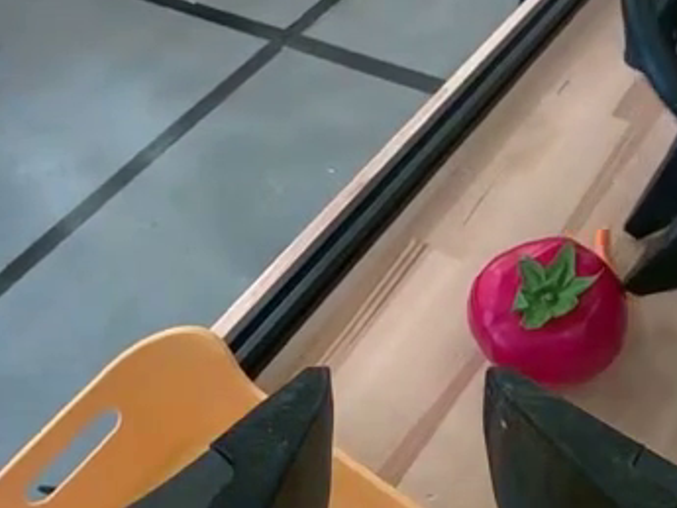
[request] Which half of the photo should I crop off to remove the part of the yellow basket located at 150,420, left or right?
[reply] Left.
[request] To bring the red fruit located at 546,310 within the gripper's grasp, should the gripper travel toward the camera image's right side?
[reply] Yes.
